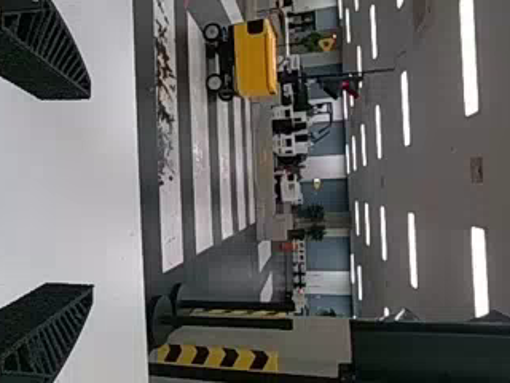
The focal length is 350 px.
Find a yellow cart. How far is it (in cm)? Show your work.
Location: (241, 43)
Edges: (238, 24), (245, 96)
Apparent span = √((245 − 238)² + (96 − 24)²) = 72 px
Actual span ≈ 71.2 cm
Distance = focal length × actual span ÷ apparent span = 350 × 71.2 ÷ 72 = 346.1 cm
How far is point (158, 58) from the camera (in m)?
2.513
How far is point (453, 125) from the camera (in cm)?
402.7
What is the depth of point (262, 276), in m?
6.894
